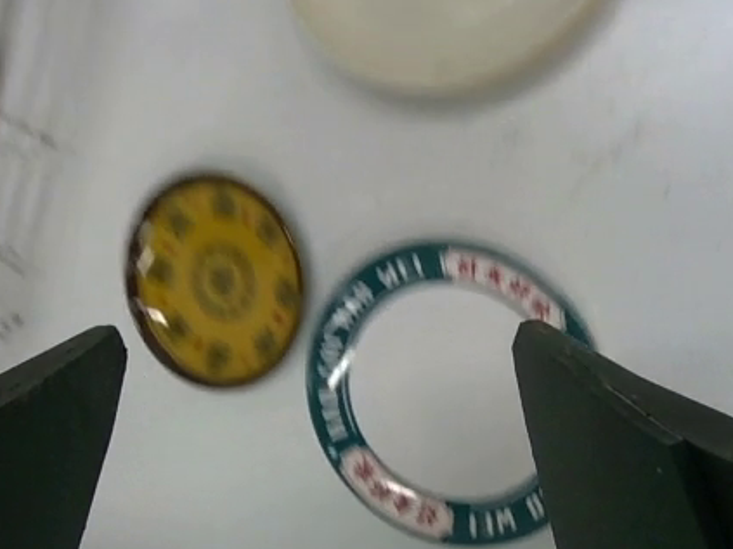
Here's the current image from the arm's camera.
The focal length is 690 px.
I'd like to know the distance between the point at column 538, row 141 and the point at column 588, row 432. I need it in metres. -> Roughly 0.305 m
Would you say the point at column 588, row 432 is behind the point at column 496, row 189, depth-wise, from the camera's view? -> Nope
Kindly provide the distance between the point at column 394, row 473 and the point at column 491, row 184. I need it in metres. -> Roughly 0.194 m
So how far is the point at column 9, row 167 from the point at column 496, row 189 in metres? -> Roughly 0.404 m
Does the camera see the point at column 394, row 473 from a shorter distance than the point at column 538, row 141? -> Nope
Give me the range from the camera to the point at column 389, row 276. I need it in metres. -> Roughly 0.428 m
